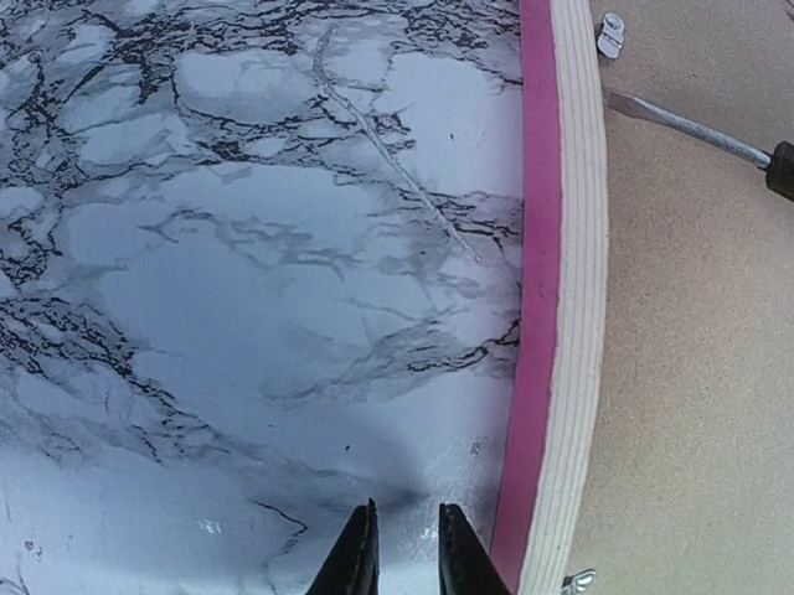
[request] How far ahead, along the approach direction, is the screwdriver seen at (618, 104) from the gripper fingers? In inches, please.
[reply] 2.2 in
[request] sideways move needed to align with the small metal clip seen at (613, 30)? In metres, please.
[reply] right 0.064 m
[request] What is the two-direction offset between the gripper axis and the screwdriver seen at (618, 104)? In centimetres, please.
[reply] right 6.1 cm, then up 9.8 cm
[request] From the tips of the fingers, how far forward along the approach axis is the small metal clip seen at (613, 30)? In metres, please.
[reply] 0.064 m
